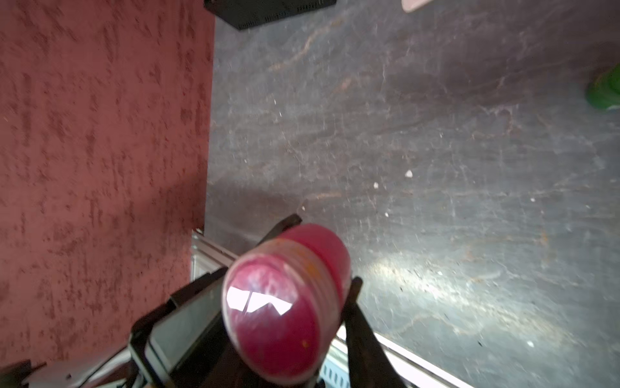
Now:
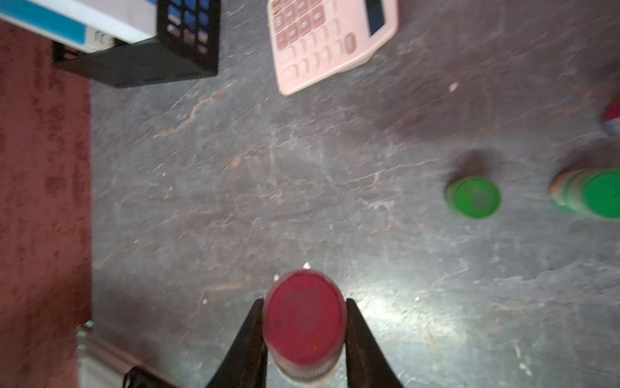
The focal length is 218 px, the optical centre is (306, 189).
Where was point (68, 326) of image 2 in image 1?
[187, 228]
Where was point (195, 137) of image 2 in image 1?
[308, 66]
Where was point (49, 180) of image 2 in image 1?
[183, 111]
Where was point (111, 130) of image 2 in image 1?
[230, 69]
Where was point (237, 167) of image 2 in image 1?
[347, 88]
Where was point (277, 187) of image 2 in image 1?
[387, 102]
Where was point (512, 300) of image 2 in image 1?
out of view
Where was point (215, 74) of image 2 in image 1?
[333, 3]
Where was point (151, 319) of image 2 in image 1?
[254, 224]
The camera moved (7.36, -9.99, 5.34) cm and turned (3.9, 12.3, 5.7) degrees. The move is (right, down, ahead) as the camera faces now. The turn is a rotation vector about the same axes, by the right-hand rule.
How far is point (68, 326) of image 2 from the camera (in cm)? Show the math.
Match in image 1: (187, 228)
Lens distortion: small, but non-square pixels can throw off triangulation
Depth by eye: about 49.3 cm
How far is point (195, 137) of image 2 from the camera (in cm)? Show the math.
Match in image 1: (308, 66)
Lens distortion: small, but non-square pixels can throw off triangulation
Depth by eye: about 34.4 cm
